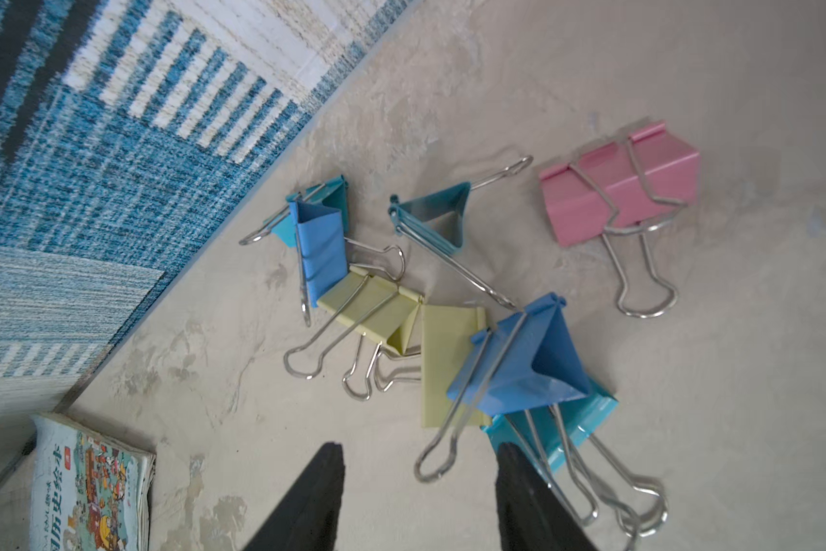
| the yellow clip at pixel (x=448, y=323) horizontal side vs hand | right |
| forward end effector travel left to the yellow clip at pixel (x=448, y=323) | 6.9 cm |
